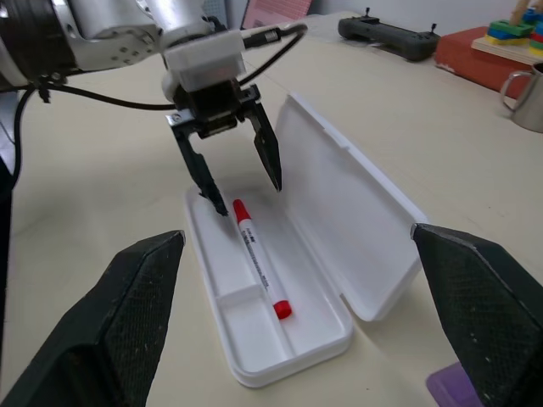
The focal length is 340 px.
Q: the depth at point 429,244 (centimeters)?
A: That's 9.3 centimeters.
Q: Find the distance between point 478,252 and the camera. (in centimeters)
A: Looks like 7.2 centimeters.
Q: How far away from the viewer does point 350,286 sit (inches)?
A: About 10.2 inches.
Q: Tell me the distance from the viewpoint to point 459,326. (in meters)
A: Roughly 0.077 meters from the viewpoint.
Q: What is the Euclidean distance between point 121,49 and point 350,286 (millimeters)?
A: About 264 millimeters, straight-line.
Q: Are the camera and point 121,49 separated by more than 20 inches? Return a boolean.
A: false
